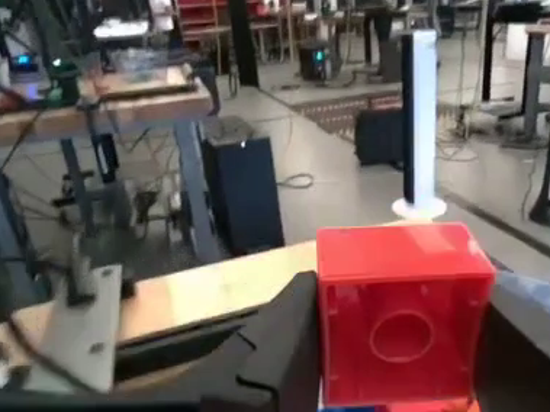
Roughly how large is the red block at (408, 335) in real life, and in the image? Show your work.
Actual size ≈ 3.5 cm
Edge pixels: (404, 227), (412, 401)
Size in the image = √((412 − 404)² + (401 − 227)²) = 174 px
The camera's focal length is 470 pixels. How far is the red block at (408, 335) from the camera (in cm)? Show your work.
Depth = focal length × actual size ÷ size in the image = 470 × 3.5 ÷ 174 = 9.5 cm
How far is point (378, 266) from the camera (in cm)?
8.5
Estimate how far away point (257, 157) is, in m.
1.940
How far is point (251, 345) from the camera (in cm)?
7.0
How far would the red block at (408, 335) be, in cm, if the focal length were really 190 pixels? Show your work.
Depth = focal length × actual size ÷ size in the image = 190 × 3.5 ÷ 174 = 3.8 cm
